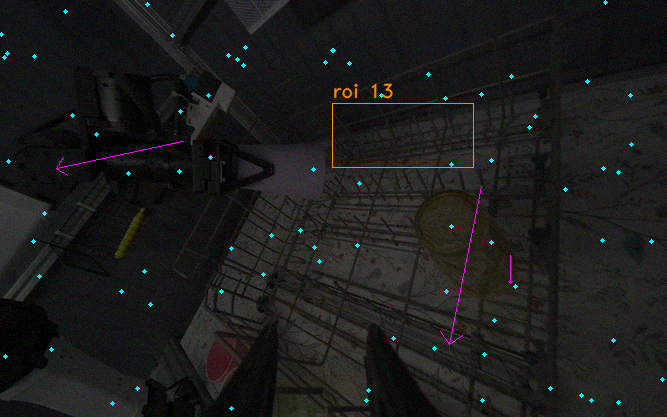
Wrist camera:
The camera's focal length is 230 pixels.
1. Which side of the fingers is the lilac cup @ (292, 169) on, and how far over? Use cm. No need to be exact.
5cm left to line up with the lilac cup @ (292, 169).
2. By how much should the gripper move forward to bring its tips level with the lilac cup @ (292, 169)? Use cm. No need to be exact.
27cm more.
